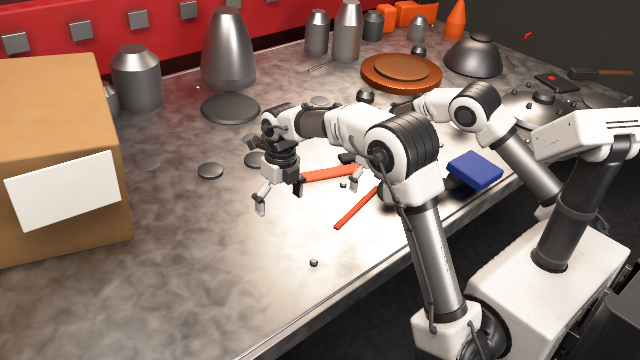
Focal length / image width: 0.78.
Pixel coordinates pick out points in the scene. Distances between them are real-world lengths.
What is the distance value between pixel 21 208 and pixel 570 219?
43.34 inches

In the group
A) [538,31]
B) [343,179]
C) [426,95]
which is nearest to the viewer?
[426,95]

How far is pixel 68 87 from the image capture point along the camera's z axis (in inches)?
51.67

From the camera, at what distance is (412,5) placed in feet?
9.164

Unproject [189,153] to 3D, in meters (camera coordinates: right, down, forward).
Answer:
(-0.453, -0.092, 1.738)

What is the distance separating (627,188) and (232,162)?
2.767 m

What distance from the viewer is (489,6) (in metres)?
3.996

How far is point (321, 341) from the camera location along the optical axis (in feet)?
7.109

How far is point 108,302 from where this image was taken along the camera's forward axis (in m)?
1.223

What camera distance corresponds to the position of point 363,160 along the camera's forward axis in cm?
143.3

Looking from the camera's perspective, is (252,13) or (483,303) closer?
(483,303)

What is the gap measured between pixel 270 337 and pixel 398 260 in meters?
0.438

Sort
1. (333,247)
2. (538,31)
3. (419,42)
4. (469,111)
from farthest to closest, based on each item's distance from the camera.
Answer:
(538,31) → (419,42) → (333,247) → (469,111)

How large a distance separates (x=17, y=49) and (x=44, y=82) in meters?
0.634

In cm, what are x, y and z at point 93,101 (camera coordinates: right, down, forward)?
(-57.9, -20.1, 128.1)

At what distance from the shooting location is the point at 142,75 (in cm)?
184.2

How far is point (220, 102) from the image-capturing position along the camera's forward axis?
6.498 feet

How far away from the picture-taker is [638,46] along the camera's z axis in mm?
3317

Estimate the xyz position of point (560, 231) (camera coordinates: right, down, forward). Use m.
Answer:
(0.421, 0.090, 0.876)

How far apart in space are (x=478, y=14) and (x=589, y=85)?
187.9 cm

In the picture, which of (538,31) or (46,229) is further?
(538,31)

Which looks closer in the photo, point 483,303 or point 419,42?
point 483,303

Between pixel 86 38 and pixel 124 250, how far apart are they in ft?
3.303
